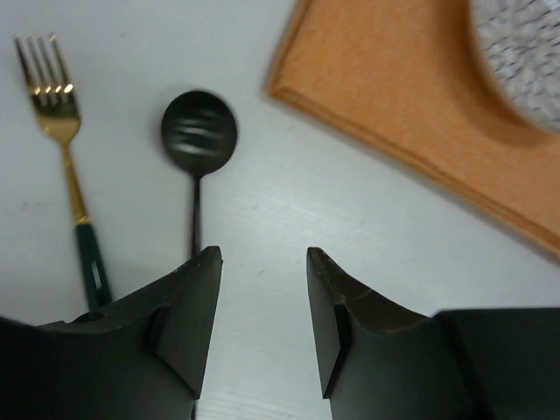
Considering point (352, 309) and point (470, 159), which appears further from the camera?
point (470, 159)

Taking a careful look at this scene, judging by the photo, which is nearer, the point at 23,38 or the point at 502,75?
the point at 23,38

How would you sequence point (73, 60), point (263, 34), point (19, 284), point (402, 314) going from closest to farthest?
point (402, 314) < point (19, 284) < point (73, 60) < point (263, 34)

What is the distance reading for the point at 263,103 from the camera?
9.97 inches

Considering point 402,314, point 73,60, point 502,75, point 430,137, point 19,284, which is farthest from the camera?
point 502,75

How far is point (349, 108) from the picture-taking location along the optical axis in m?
0.255

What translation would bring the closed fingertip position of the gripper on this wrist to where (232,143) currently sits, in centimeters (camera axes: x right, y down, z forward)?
(-2.7, -6.3, 7.4)

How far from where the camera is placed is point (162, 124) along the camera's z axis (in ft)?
0.693

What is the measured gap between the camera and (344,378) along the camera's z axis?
0.075 metres

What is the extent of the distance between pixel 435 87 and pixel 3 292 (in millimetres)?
349

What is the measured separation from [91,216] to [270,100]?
5.76 inches

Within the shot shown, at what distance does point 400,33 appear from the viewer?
292 millimetres

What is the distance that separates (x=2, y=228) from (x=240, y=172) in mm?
142

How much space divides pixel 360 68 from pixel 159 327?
10.07 inches

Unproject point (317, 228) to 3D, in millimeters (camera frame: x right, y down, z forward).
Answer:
(26, 10, 258)

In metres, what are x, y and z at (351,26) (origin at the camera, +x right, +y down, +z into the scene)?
(0.054, -0.148, 0.268)

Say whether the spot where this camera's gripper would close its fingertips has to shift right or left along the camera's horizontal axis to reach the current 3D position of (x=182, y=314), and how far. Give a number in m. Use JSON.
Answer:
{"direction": "left", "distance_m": 0.020}

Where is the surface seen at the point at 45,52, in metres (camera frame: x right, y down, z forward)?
(-0.144, -0.099, 0.206)

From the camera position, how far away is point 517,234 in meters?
0.334

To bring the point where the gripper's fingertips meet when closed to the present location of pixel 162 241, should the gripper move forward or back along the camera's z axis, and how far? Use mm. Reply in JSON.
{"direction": "forward", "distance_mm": 69}

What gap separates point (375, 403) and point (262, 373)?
0.627 ft

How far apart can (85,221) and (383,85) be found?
23.9 cm

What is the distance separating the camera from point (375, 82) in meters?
0.274

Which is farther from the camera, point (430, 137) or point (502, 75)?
point (502, 75)

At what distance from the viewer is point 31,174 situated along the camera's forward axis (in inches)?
7.77

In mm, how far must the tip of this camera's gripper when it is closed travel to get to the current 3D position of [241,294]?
95

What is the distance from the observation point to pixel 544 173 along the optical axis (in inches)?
13.40
